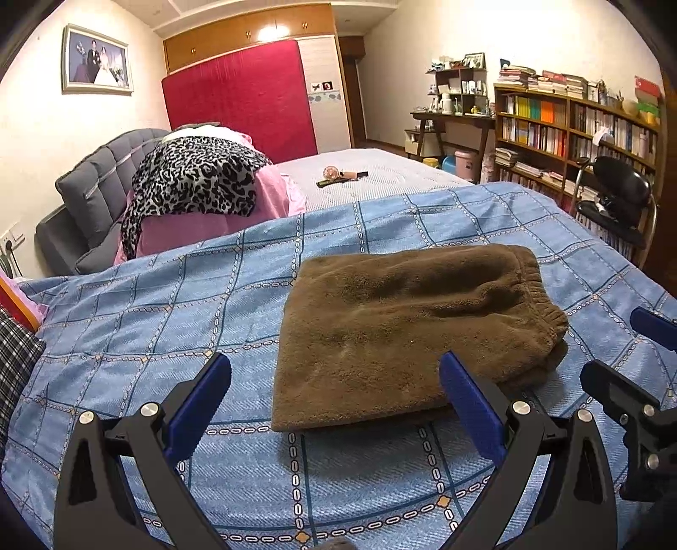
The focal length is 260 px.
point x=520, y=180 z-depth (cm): 185.5
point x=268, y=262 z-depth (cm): 50.1
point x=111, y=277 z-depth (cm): 50.1
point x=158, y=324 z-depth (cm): 40.3
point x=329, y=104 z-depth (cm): 316.0
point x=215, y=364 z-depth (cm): 10.2
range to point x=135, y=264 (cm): 53.3
